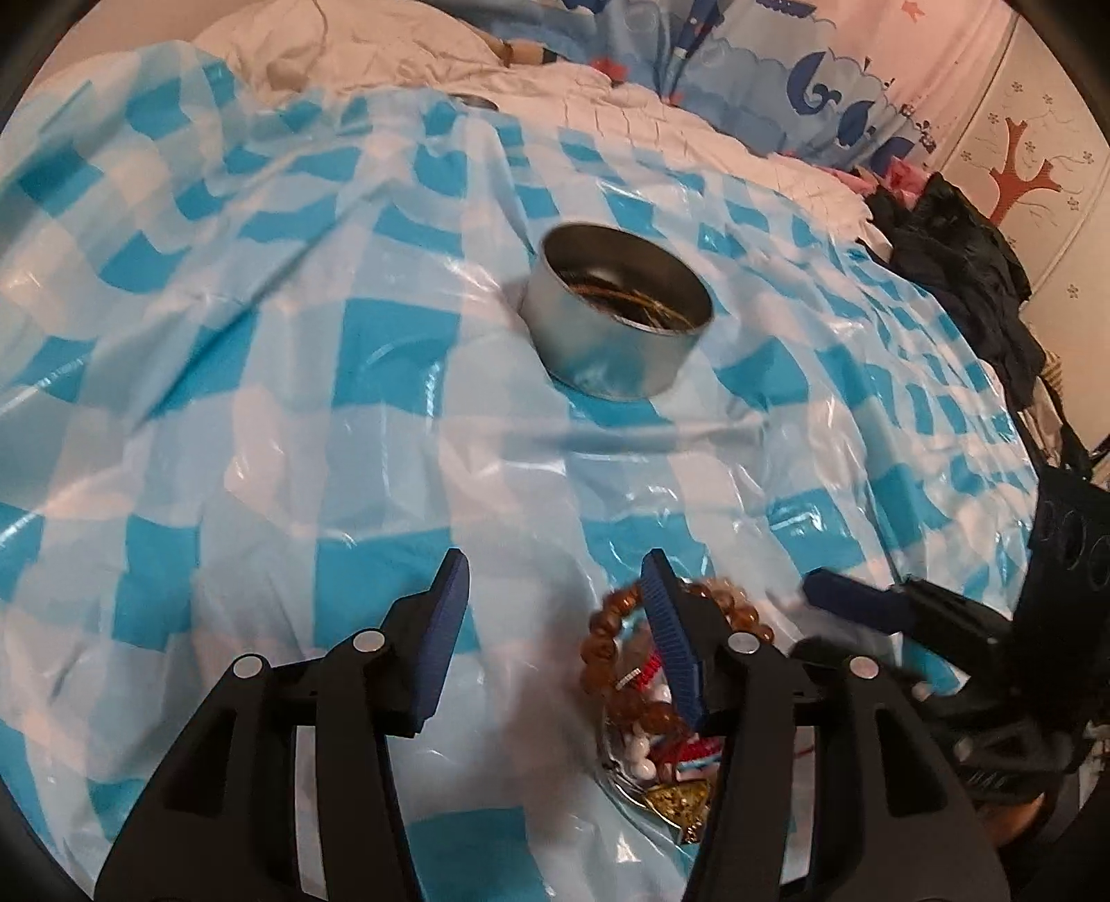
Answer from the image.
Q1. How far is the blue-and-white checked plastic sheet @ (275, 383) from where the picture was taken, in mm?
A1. 158

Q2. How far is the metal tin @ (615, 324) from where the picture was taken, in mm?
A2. 179

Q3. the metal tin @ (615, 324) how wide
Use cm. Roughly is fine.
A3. 9

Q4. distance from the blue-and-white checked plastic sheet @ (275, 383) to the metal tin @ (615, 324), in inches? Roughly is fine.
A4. 6

